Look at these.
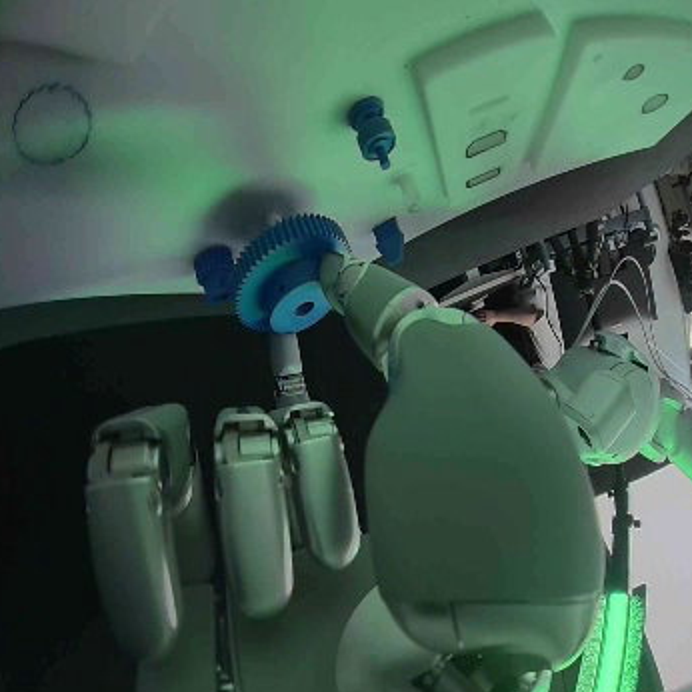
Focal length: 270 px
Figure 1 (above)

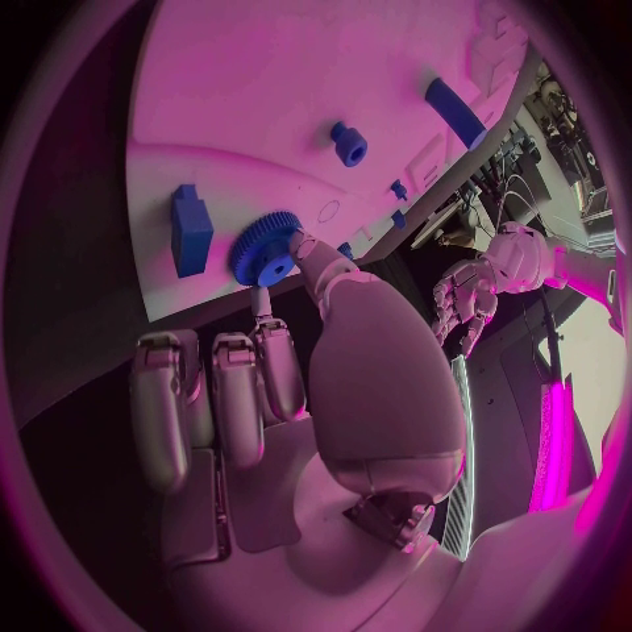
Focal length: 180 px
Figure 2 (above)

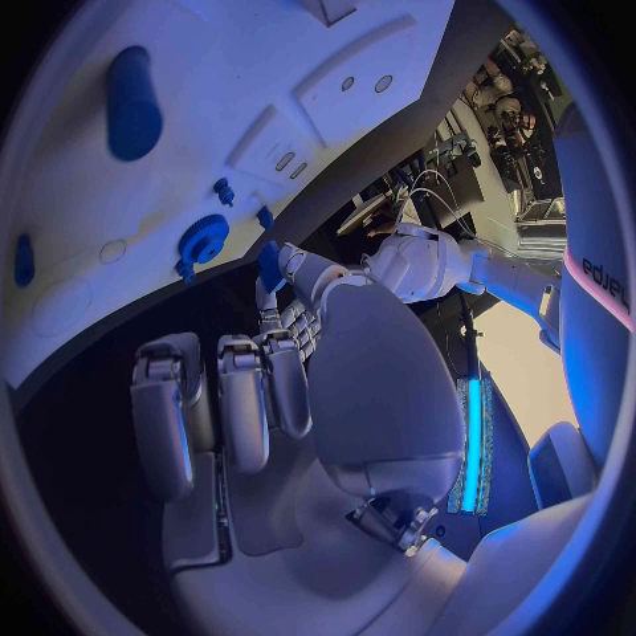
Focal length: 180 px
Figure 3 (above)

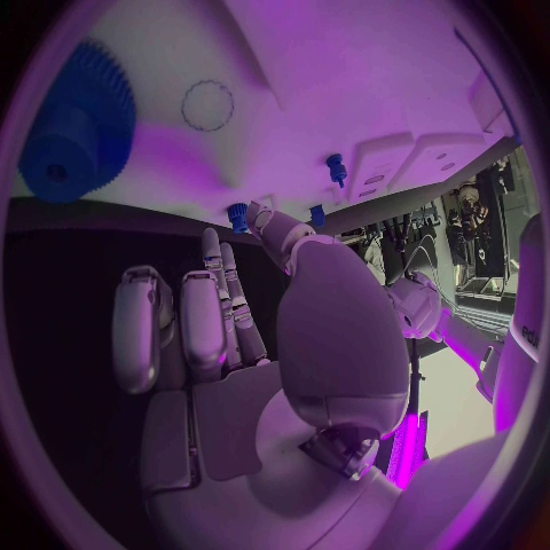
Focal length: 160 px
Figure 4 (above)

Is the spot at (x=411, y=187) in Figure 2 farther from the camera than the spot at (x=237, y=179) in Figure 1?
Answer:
Yes.
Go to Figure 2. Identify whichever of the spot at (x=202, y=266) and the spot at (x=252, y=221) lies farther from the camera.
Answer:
The spot at (x=252, y=221).
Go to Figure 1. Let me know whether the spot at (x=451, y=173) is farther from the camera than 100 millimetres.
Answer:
Yes.
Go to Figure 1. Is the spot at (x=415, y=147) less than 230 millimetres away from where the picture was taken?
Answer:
Yes.
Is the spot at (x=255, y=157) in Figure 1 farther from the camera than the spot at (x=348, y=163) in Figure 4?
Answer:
No.
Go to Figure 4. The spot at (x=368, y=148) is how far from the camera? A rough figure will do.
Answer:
91 millimetres.
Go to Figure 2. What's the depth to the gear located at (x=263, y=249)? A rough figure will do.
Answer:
111 millimetres.
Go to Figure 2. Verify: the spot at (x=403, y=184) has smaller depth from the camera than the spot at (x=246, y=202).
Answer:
No.
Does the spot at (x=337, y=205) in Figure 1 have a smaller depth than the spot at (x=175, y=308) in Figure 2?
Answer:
No.
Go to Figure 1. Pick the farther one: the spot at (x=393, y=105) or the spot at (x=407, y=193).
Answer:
The spot at (x=407, y=193).
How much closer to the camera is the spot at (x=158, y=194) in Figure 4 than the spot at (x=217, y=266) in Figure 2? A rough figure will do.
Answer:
26 millimetres.
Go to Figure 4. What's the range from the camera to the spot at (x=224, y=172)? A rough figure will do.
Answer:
95 millimetres.
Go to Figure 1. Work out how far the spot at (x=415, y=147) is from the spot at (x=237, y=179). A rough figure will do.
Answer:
83 millimetres.
